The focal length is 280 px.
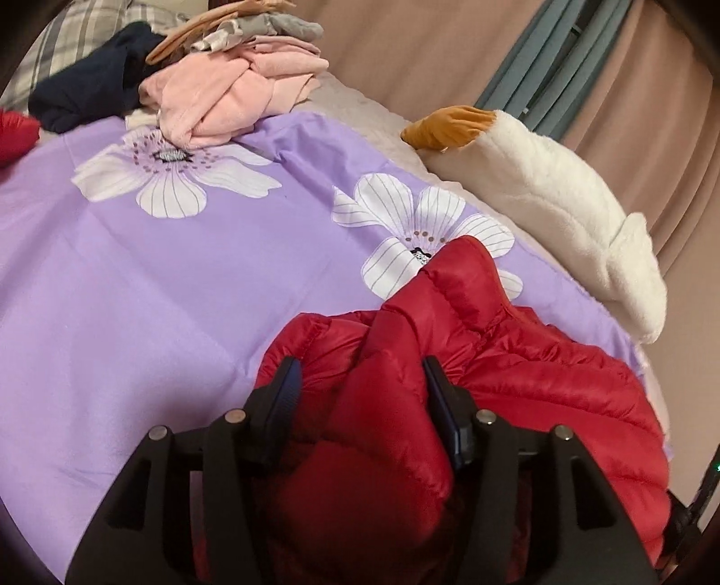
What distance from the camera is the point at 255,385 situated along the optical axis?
0.114 meters

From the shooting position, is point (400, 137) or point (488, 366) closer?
point (488, 366)

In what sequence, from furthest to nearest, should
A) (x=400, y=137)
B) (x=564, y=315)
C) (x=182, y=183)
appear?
(x=400, y=137) → (x=564, y=315) → (x=182, y=183)

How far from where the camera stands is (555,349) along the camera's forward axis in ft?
0.458

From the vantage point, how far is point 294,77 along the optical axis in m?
0.314

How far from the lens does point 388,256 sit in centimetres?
22.4

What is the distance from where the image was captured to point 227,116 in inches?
10.06

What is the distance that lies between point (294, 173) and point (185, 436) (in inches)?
11.44

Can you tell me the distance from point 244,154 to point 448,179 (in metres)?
0.316

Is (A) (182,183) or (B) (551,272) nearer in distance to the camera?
(A) (182,183)

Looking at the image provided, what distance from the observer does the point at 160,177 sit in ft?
0.618

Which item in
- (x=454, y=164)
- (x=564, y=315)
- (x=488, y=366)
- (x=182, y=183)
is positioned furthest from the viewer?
(x=454, y=164)

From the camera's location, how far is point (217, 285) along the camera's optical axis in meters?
0.147

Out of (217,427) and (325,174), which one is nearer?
(217,427)

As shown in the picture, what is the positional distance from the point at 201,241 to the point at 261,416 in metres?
0.138

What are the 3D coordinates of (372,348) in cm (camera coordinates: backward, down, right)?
(-11.6, 2.2, 0.5)

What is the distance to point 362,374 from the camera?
0.325ft

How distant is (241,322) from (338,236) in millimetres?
122

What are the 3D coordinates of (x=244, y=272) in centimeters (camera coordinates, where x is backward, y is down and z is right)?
(-16.3, -1.4, -7.3)

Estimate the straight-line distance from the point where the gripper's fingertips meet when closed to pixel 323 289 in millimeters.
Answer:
72

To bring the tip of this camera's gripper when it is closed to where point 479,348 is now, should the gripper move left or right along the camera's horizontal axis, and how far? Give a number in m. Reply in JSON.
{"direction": "right", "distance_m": 0.067}

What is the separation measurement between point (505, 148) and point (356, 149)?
206 millimetres

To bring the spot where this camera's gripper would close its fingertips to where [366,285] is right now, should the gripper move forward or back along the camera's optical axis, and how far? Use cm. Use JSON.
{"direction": "forward", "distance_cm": 7.6}

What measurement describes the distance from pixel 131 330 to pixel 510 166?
17.29 inches

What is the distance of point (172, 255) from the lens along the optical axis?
143mm

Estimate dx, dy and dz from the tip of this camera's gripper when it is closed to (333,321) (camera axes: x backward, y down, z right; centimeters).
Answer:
(-0.6, -2.2, -1.3)

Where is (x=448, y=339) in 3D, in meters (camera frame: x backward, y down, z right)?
(-0.138, 0.023, 0.046)
